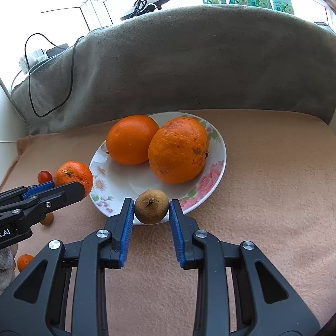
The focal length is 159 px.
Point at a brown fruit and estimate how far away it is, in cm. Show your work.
Position in the image: (151, 206)
Edges: (151, 189), (151, 224)
Apparent size = 224 - 189 = 35 px
True size ~ 2.7 cm
Depth = focal length * true size / apparent size = 159 * 2.7 / 35 = 12.3 cm
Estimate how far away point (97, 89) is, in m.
0.24
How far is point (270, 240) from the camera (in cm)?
10.7
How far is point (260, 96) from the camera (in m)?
0.19
